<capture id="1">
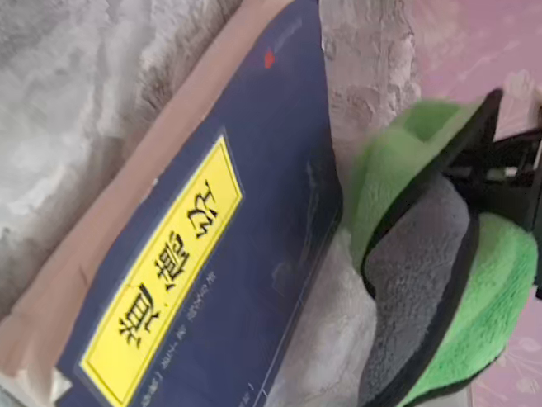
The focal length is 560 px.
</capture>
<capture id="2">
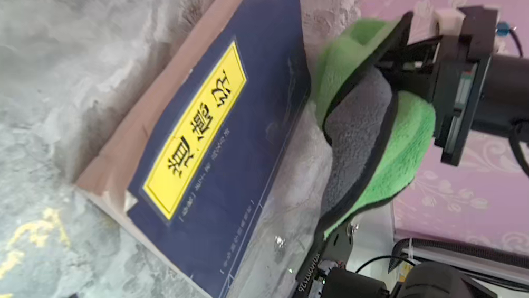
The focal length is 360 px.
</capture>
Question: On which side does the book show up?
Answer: Left

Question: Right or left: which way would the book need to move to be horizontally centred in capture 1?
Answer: Right

